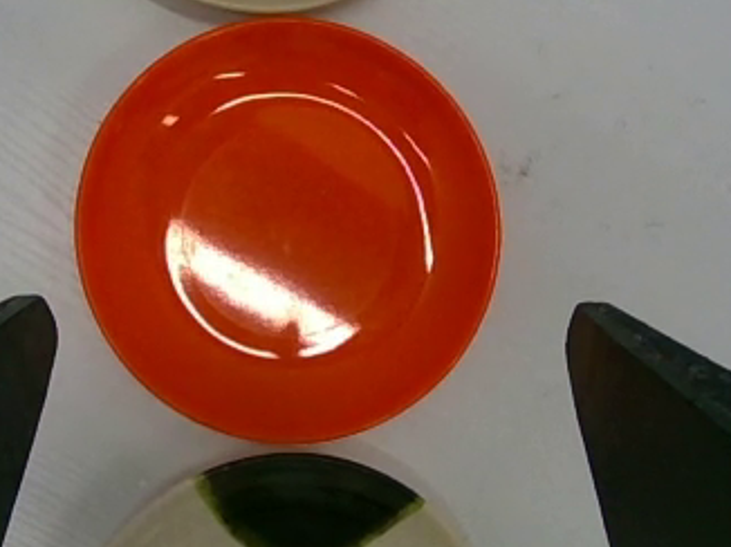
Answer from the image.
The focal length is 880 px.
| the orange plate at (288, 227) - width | 15 cm. |
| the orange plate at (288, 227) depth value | 32 cm. |
